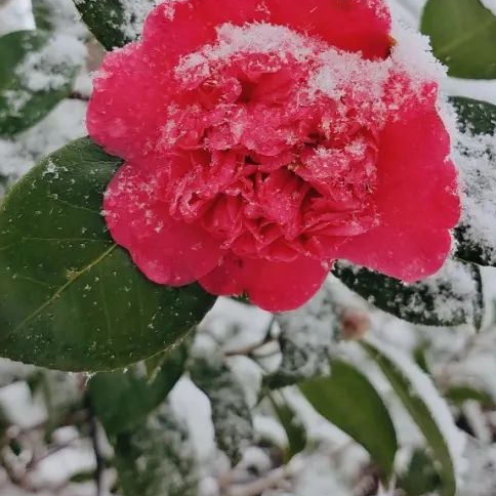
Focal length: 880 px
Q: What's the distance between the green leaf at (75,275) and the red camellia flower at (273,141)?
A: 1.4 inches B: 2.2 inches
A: B
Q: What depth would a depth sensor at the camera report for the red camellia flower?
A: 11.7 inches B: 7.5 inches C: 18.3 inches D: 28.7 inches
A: B
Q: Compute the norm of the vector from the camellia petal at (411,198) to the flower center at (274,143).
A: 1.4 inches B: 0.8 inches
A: A
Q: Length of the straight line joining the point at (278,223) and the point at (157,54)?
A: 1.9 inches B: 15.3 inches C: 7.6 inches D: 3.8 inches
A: A
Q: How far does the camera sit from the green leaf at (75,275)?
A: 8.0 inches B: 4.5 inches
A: A
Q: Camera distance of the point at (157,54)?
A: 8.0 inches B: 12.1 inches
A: A
